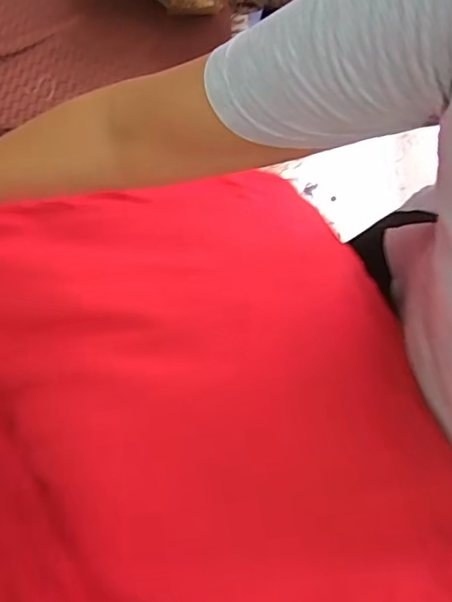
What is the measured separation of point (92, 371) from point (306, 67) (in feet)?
1.033

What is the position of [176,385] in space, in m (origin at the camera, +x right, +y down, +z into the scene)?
(-0.049, 0.063, 0.472)

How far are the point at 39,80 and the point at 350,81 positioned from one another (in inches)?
26.64

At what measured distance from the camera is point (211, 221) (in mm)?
502

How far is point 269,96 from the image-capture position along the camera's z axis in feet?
0.882

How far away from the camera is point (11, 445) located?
444mm

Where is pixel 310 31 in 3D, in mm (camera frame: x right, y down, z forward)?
(41, -135, 244)

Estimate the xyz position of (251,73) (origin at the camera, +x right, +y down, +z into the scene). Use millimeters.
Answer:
(13, -127, 270)

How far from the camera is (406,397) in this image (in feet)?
1.873

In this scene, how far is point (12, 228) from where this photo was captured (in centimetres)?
49.1

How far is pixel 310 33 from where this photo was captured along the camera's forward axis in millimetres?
244

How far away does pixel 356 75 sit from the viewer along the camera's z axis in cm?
23.8

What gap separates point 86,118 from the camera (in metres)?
0.360

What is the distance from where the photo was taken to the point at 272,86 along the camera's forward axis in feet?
0.868
